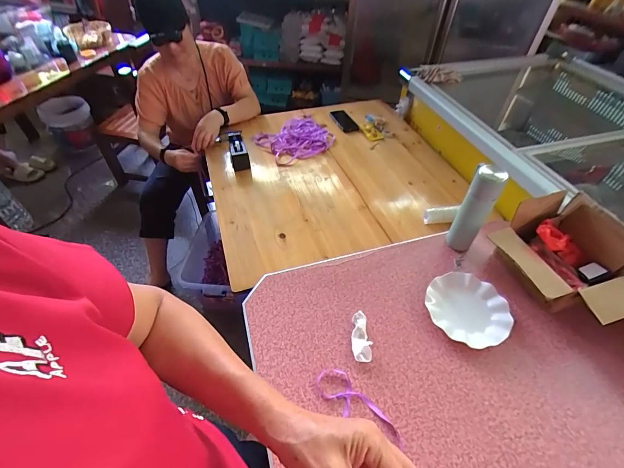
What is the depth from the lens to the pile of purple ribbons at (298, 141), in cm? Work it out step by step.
Edges: (254, 142), (334, 136)
Physical size parallel to the image plane ≈ 31.6 cm
Apparent size = √((334 − 254)² + (142 − 136)²) = 80 px
Focal length ≈ 320 px
Depth = focal length × physical size ÷ apparent size = 320 × 31.6 ÷ 80 = 126.4 cm
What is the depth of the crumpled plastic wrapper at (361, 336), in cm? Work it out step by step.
Edges: (362, 311), (361, 362)
Physical size parallel to the image plane ≈ 11.3 cm
Apparent size = √((362 − 361)² + (362 − 311)²) = 51 px
Depth = focal length × physical size ÷ apparent size = 320 × 11.3 ÷ 51 = 70.9 cm
